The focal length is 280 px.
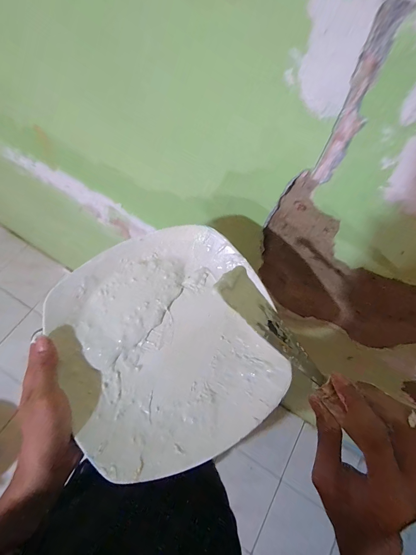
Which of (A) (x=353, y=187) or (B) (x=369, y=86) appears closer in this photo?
(B) (x=369, y=86)

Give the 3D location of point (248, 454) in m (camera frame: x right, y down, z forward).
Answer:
(0.194, 0.857, 1.366)

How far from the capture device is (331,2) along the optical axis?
185mm

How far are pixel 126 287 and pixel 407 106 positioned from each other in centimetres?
29.7

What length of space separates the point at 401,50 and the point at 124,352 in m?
0.338

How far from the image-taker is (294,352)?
0.749ft

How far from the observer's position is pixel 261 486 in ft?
4.228

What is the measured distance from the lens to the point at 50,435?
0.249 m

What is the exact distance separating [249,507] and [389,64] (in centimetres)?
160.7

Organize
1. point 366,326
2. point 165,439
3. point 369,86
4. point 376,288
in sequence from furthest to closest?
point 366,326 > point 376,288 > point 165,439 > point 369,86

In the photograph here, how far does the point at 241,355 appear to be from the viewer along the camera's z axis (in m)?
0.305

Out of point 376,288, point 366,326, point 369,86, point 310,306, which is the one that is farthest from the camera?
point 310,306

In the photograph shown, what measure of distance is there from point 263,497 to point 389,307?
1.287 m

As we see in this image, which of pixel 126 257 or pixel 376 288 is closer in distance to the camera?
pixel 126 257

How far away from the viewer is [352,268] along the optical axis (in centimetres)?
38.0

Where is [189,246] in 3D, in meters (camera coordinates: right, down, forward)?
(-0.022, -0.036, 0.328)

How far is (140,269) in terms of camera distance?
0.324 meters

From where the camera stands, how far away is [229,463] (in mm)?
1375

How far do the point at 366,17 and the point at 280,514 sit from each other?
1699 mm

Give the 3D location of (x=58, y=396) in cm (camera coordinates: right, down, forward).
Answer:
(-14.0, 11.1, 26.4)

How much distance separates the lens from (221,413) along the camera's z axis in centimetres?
28.6

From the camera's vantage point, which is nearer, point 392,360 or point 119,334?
point 119,334

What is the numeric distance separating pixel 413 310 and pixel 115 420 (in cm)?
39.3
